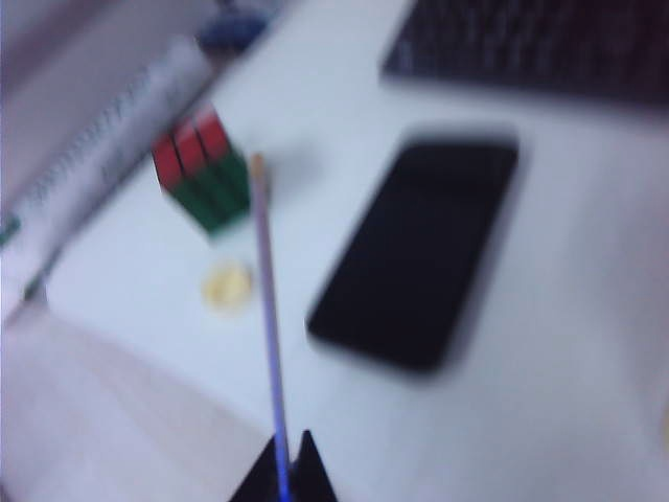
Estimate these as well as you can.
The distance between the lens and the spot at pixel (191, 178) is 33.1 centimeters.
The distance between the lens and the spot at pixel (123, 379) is 39.8 centimeters.
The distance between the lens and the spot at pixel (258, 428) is 32.2 centimeters.
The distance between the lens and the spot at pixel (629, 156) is 26.4 centimeters.
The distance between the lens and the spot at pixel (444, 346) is 23.5 centimeters.
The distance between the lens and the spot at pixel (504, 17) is 33.4 centimeters.
